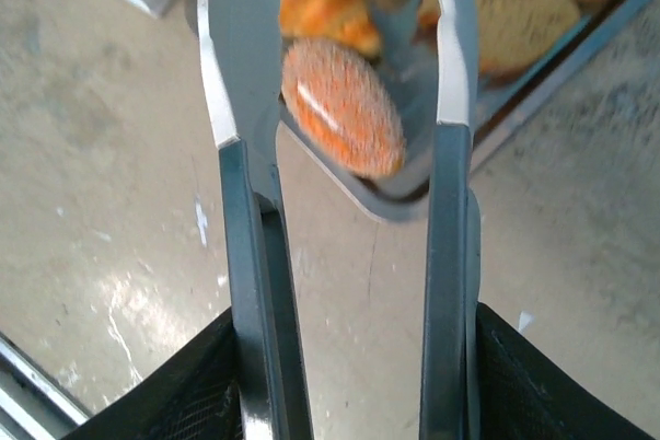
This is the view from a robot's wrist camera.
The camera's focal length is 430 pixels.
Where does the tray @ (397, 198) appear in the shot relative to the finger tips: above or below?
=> The tray @ (397, 198) appears above the finger tips in the shot.
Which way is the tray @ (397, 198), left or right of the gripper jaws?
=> Right, that's it.
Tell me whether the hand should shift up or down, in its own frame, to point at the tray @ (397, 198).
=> You'd move down.
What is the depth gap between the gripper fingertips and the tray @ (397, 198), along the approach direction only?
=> Still 202mm.
